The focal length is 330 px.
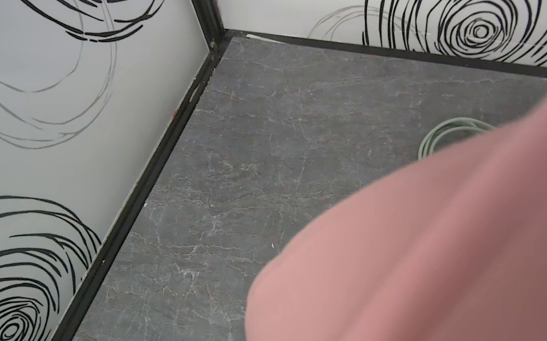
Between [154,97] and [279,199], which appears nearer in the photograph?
[279,199]

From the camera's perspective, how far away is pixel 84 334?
1.260 feet

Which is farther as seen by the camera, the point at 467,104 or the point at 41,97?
the point at 467,104

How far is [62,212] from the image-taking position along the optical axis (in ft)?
1.386

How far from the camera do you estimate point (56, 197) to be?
40.9 centimetres

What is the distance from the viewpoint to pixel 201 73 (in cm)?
58.7

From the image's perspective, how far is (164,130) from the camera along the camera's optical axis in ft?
1.895

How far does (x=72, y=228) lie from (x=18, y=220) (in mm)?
75

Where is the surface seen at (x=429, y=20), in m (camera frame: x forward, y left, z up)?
(0.517, -0.229, 0.205)

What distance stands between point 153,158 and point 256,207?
227 millimetres

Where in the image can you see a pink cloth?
[509,275]

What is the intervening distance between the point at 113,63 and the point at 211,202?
8.77 inches

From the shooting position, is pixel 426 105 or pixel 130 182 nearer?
pixel 426 105

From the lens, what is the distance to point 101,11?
42.4 cm

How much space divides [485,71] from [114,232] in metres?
0.584

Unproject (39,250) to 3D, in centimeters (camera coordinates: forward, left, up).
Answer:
(39.9, 29.4, -9.4)

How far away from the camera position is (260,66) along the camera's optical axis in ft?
1.837

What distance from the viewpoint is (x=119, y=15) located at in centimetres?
45.2
